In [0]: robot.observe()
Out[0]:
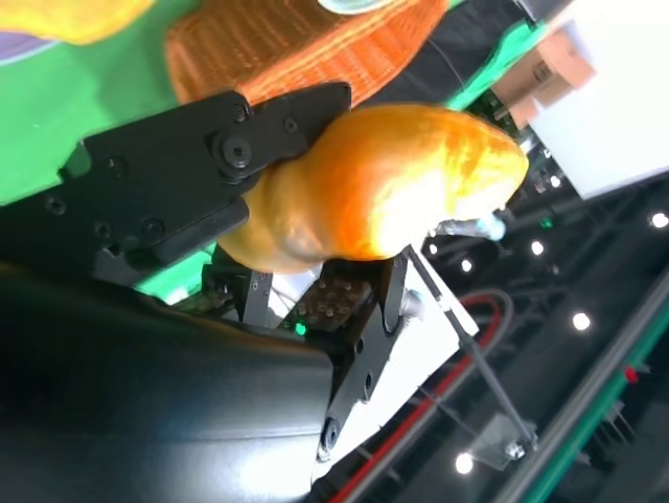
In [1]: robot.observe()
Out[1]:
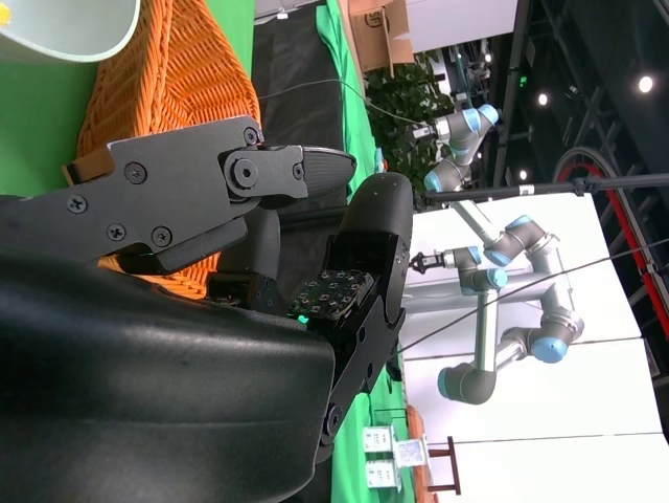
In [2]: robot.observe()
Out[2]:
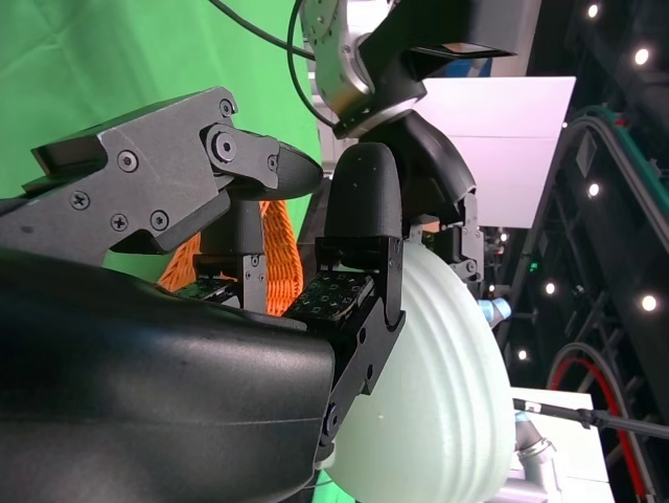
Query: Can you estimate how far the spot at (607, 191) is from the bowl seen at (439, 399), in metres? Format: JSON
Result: {"answer_m": 5.06}
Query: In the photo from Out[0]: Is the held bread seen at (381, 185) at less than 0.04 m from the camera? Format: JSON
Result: {"answer": false}
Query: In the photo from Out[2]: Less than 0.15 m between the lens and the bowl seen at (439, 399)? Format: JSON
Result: {"answer": false}
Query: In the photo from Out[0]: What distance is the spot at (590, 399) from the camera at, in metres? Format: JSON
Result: {"answer_m": 2.85}
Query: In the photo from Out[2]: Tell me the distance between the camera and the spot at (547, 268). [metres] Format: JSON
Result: {"answer_m": 5.61}
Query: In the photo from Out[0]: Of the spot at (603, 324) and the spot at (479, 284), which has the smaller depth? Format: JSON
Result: {"answer": "spot at (603, 324)"}
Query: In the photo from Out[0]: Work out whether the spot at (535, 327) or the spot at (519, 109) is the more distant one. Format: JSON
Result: {"answer": "spot at (535, 327)"}
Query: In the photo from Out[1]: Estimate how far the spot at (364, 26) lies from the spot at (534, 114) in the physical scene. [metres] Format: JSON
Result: {"answer_m": 4.06}
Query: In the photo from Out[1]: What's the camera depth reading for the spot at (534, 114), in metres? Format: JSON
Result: {"answer_m": 5.42}
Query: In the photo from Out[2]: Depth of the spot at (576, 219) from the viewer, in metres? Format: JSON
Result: {"answer_m": 5.30}
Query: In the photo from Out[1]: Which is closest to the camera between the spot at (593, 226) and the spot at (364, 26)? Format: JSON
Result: {"answer": "spot at (593, 226)"}
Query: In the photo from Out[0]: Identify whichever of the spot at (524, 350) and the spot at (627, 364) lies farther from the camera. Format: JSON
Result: {"answer": "spot at (524, 350)"}
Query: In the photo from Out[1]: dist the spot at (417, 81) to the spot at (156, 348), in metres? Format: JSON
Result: {"answer_m": 5.38}
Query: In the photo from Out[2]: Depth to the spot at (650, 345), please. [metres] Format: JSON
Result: {"answer_m": 3.43}
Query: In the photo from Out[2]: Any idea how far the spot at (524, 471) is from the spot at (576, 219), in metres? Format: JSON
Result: {"answer_m": 4.63}
